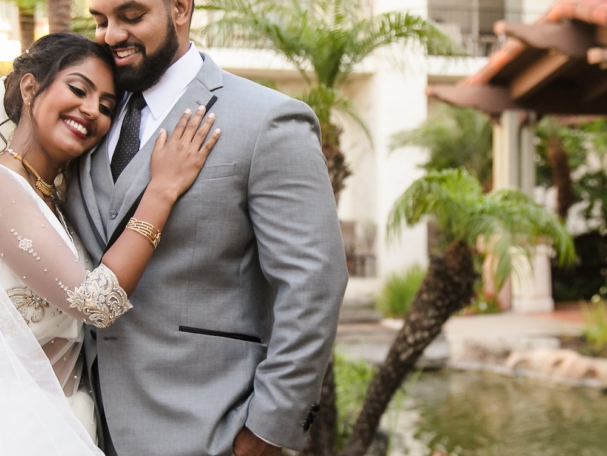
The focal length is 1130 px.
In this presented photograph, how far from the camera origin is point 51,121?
8.57 feet

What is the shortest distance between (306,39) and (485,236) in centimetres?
186

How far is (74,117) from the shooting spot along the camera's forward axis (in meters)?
2.62

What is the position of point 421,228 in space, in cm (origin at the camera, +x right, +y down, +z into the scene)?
(237, 2, 2243)

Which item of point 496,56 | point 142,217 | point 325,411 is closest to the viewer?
point 142,217

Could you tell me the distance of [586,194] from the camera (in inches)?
858

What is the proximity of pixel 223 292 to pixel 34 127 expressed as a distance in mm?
584

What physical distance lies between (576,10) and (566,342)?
4.07 metres

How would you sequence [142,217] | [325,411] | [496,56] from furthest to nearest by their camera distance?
[496,56] > [325,411] > [142,217]

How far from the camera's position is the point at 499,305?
18.7 metres

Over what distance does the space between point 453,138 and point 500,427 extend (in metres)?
11.4

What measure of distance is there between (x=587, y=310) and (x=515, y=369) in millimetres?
2014

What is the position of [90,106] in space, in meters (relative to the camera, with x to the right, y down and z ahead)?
(-0.49, -0.28, 2.63)

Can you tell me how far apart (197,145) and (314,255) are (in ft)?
1.21

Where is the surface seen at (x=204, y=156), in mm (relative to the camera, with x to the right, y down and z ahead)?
(-225, -163, 2622)

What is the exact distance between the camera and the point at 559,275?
2027 cm

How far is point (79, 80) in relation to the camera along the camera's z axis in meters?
2.64

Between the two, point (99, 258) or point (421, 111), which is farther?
point (421, 111)

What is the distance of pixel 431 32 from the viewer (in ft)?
26.0

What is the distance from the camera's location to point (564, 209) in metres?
19.9

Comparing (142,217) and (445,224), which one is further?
(445,224)

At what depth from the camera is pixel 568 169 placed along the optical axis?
66.4ft

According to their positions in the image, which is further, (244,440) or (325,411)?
(325,411)
